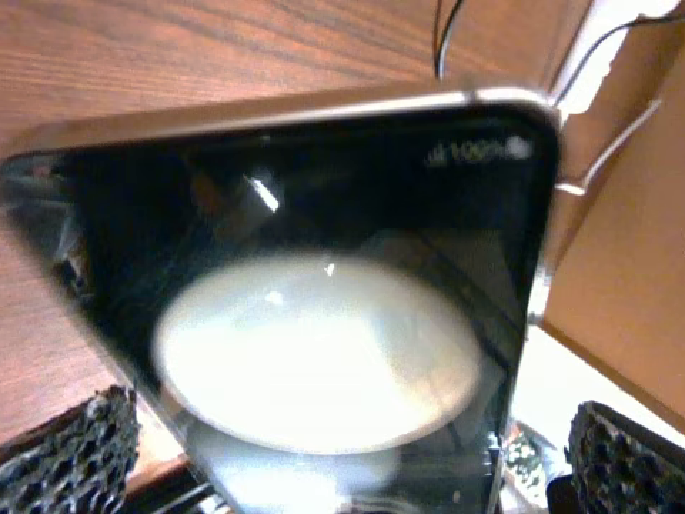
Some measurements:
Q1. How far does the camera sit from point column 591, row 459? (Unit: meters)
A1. Approximately 0.088 meters

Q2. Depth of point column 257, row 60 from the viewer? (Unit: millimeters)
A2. Approximately 229 millimeters

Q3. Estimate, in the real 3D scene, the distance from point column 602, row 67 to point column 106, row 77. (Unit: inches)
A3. Approximately 18.7 inches

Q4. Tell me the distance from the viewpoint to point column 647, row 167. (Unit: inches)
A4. Approximately 26.5 inches

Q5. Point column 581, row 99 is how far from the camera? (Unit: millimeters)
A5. Approximately 480 millimeters

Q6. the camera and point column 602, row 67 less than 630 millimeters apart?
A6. Yes

